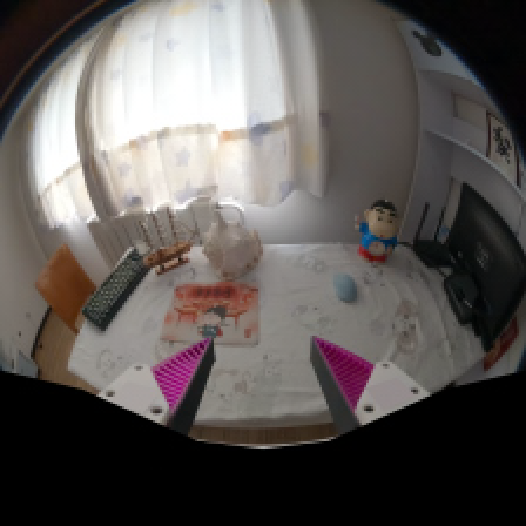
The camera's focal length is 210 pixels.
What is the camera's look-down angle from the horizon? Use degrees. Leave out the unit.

42

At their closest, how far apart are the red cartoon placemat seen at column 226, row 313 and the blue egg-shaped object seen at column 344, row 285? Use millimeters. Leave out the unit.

228

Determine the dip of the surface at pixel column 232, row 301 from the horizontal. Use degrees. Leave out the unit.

3

